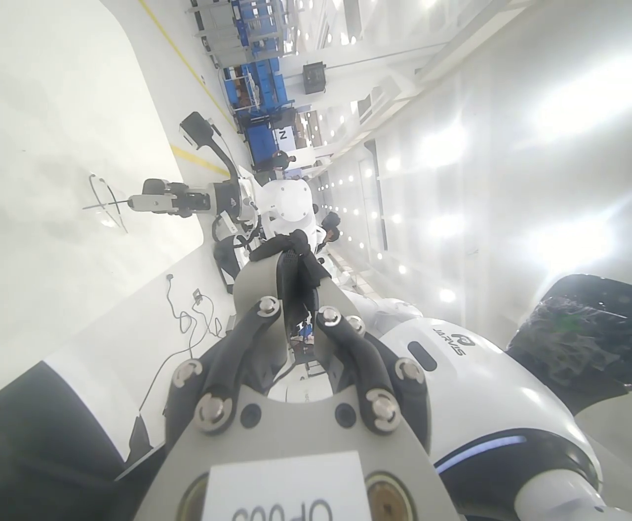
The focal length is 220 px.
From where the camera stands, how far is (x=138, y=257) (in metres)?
0.43

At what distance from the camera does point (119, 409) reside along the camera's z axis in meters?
0.65

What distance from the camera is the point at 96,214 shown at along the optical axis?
0.36 metres

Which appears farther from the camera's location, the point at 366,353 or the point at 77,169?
the point at 77,169

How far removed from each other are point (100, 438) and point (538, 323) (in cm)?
104.9

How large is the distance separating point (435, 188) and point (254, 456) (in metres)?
5.46

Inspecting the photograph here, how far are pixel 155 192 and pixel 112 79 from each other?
37.4cm

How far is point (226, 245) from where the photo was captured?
95.17 inches

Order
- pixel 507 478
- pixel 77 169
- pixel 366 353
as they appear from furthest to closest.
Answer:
pixel 77 169
pixel 507 478
pixel 366 353

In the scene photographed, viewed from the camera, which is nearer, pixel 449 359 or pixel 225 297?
pixel 449 359

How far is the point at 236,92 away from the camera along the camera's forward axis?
456.5cm

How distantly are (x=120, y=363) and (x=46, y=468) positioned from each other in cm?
72.0

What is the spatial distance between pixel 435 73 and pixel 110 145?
553.0cm

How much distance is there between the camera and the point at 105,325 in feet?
3.42

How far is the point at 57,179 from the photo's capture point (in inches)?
12.14

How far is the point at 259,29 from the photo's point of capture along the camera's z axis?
158.03 inches

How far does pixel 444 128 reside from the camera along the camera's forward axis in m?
4.17

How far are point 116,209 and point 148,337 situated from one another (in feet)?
3.89

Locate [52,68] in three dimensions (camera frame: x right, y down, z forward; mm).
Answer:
(-390, -296, 342)

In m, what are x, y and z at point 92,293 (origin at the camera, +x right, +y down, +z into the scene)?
(-0.306, 0.050, 0.319)

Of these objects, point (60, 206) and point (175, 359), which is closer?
point (60, 206)

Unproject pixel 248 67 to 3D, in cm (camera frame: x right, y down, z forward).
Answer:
(-109.5, -378.6, 435.4)

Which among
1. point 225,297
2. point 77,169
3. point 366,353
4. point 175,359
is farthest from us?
point 225,297
